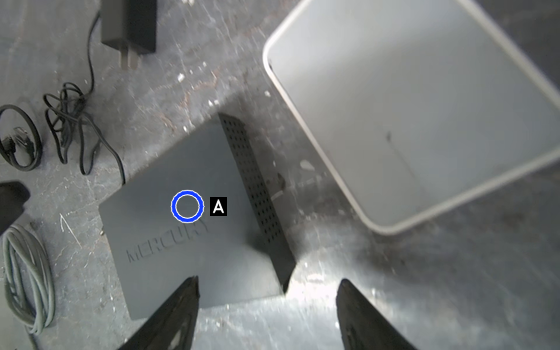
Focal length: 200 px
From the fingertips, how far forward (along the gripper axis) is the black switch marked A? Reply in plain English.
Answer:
0.047 m more.
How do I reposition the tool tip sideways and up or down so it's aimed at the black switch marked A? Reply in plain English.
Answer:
The move is 0.052 m left and 0.011 m up.
